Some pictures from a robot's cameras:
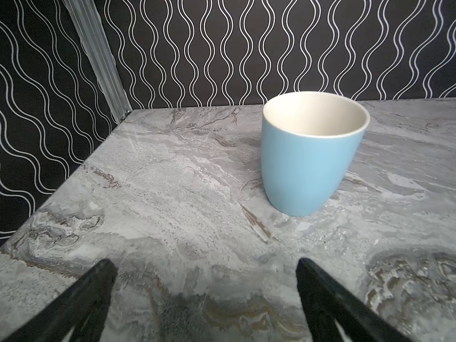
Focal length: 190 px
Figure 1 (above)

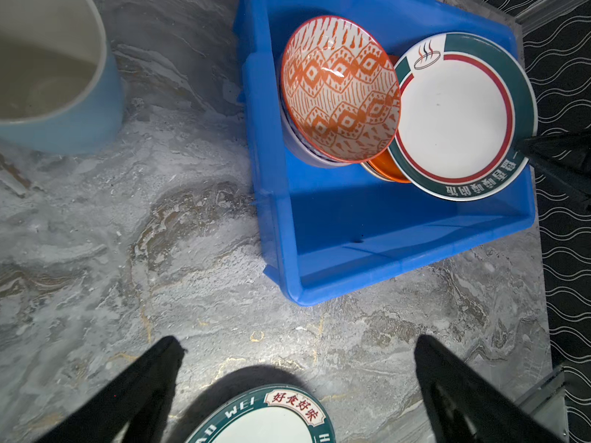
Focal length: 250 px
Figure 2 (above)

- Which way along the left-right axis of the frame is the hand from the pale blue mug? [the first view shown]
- left
